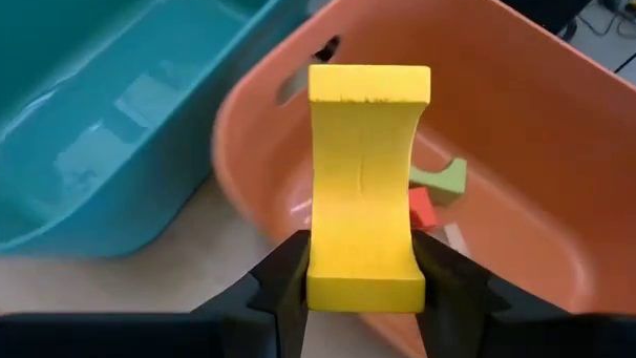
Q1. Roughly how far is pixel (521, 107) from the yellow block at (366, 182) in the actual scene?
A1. ~18 centimetres

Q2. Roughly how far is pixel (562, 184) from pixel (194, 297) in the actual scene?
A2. ~27 centimetres

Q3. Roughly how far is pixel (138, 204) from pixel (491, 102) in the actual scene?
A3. ~23 centimetres

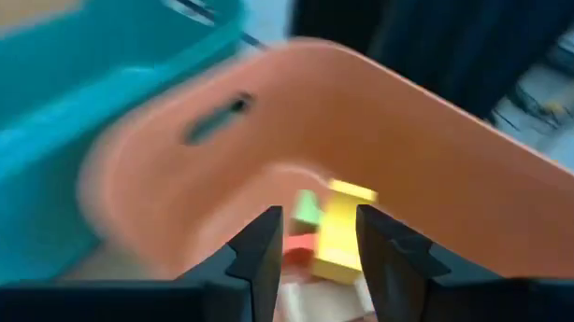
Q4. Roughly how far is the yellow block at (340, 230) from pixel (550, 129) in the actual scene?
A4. ~189 centimetres

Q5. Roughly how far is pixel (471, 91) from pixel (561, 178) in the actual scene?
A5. ~115 centimetres

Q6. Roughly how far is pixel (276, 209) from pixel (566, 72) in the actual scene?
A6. ~225 centimetres

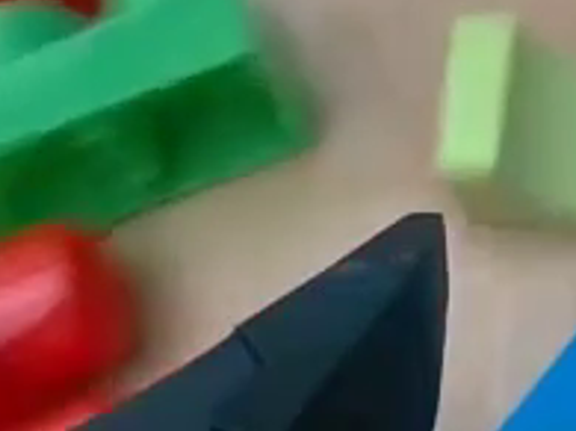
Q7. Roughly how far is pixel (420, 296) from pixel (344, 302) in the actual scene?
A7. ~1 centimetre

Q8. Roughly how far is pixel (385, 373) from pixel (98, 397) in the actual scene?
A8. ~11 centimetres

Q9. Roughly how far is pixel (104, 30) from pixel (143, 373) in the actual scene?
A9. ~6 centimetres

